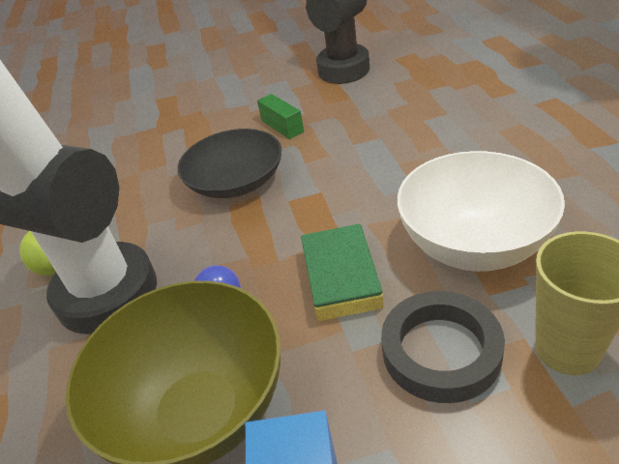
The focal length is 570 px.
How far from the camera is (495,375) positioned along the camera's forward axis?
1.656ft

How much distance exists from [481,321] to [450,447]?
120mm

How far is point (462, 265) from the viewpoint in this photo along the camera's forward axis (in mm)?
566

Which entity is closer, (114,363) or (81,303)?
(114,363)

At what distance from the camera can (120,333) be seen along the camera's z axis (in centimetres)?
54.1

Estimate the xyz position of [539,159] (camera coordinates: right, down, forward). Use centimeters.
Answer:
(29.6, -9.4, 73.8)

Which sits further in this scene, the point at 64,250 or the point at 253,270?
the point at 253,270

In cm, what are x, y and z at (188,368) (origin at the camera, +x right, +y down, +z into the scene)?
(-12.0, 13.5, 56.1)

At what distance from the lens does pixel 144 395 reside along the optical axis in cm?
54.0

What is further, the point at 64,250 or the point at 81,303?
the point at 81,303

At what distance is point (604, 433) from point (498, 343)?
10.5 cm

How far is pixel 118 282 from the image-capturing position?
2.044 feet

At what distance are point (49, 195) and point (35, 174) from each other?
0.03 m

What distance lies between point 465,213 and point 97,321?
0.43 metres

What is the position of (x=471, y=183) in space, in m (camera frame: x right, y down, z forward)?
(0.191, -0.058, 0.673)

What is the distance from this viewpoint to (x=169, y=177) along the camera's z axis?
827 millimetres

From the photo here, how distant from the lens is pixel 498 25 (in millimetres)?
1043

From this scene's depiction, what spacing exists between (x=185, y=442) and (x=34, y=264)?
1.005ft

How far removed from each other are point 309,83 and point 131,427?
2.162ft

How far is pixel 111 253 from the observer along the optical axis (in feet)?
1.99

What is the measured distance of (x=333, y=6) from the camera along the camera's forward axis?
0.88 metres
